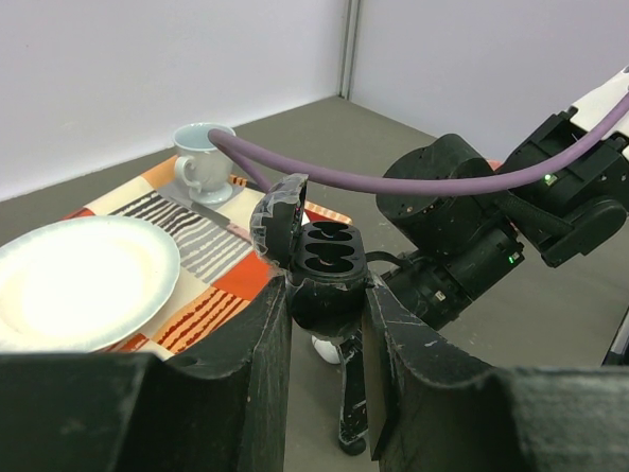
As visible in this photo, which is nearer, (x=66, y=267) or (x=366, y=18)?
(x=66, y=267)

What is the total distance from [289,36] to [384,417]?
89.5 centimetres

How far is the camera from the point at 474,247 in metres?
0.283

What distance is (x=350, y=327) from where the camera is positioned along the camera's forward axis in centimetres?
12.8

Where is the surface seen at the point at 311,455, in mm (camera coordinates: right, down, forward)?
(-3, 184, 348)

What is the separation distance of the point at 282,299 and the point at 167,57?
2.287 feet

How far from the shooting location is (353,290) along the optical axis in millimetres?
122

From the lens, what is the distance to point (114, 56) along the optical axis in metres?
0.632

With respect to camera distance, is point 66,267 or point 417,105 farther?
point 417,105

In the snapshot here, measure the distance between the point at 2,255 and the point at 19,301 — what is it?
0.064 metres

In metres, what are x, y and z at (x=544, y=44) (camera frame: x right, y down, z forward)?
(0.401, -0.335, 0.700)

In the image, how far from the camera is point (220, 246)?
0.539 metres

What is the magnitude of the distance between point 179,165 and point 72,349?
0.853 feet

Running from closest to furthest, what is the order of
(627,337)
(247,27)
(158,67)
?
(627,337)
(158,67)
(247,27)

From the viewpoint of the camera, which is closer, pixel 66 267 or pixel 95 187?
pixel 66 267

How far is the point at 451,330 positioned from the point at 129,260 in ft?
1.229

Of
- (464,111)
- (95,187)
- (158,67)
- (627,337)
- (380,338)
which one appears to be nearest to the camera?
(380,338)

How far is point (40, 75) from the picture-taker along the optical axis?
0.578m

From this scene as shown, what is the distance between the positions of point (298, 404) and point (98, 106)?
1.819 feet

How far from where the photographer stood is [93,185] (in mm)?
637

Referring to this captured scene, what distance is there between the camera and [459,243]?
10.69 inches

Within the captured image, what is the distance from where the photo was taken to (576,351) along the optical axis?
17.63 inches

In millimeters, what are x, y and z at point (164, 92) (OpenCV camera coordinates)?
(-260, -249, 719)
